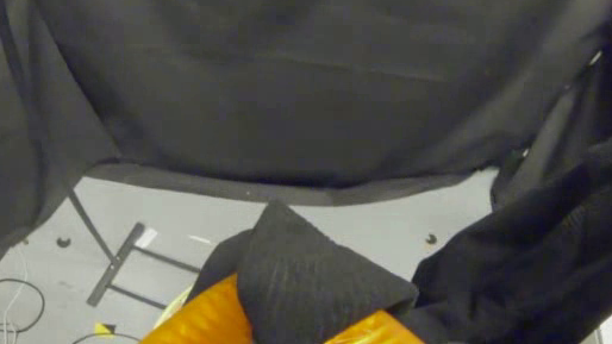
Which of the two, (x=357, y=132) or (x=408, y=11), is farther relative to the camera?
(x=357, y=132)

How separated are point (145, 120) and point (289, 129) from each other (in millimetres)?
427

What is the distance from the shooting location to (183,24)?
0.82 meters

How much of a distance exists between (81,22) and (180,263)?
76.6 centimetres

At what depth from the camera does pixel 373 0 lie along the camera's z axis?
29.77 inches

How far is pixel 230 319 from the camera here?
0.10m

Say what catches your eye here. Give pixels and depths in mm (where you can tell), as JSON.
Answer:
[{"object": "floor", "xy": [181, 227], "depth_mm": 992}, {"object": "black knit garment", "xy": [312, 281]}]

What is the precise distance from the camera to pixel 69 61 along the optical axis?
0.89 metres

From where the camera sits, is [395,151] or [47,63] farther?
[395,151]

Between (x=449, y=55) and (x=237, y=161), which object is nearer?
(x=449, y=55)

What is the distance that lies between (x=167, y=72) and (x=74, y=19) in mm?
314

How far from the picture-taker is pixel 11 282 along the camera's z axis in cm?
78.4

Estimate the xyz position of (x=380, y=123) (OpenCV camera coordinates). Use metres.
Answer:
(0.204, -0.145, 1.016)

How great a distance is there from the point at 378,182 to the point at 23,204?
3.533 feet

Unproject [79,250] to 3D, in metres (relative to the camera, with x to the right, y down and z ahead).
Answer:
(-0.605, 0.288, 0.908)

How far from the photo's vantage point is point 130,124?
1.06m

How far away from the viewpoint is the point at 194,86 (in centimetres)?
94.6

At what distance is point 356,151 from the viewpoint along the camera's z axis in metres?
1.11
